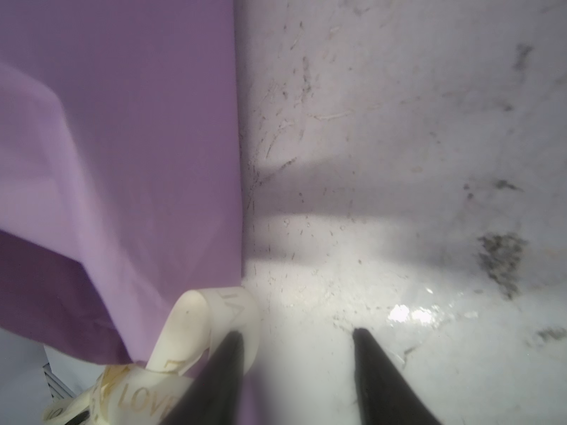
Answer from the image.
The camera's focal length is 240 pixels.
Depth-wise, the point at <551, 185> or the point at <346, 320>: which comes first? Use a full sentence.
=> In this photo, of the point at <551, 185> and the point at <346, 320>, the one closer to the camera is the point at <551, 185>.
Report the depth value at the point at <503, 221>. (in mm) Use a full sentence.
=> The distance between the lens and the point at <503, 221> is 92 millimeters.
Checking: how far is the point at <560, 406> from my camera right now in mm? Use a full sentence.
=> The z-distance from the camera to the point at <560, 406> is 96 millimeters.
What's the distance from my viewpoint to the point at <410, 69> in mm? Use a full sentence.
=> Looking through the camera, the point at <410, 69> is about 97 millimeters away.
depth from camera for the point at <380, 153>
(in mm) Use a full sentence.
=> The z-distance from the camera to the point at <380, 153> is 110 millimeters.
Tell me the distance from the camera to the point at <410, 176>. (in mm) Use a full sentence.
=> The distance from the camera to the point at <410, 176> comes out to 106 millimeters.
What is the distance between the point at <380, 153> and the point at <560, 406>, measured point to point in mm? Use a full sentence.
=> The straight-line distance between the point at <380, 153> and the point at <560, 406> is 124 millimeters.
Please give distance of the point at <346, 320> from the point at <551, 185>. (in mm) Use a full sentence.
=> A straight line from the point at <346, 320> to the point at <551, 185> would be 108 millimeters long.
